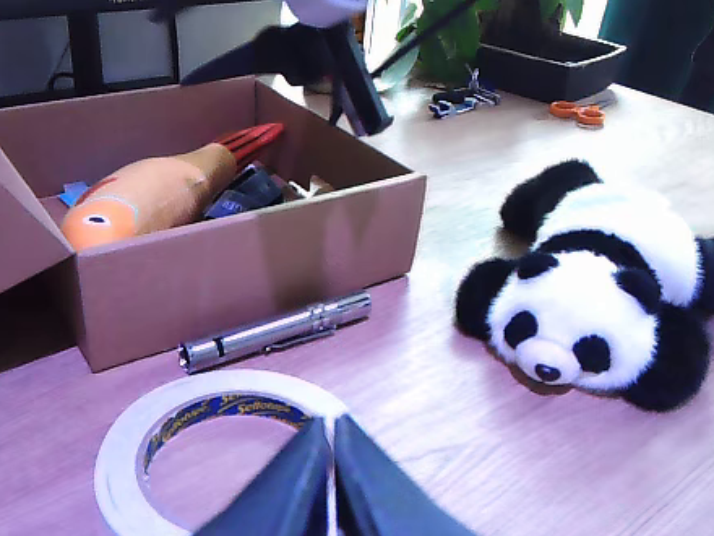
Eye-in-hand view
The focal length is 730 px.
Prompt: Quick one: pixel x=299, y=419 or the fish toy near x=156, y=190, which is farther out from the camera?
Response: the fish toy near x=156, y=190

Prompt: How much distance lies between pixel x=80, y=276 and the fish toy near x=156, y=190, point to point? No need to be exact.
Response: ~10 centimeters

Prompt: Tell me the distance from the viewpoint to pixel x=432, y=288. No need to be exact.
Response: ~45 centimeters

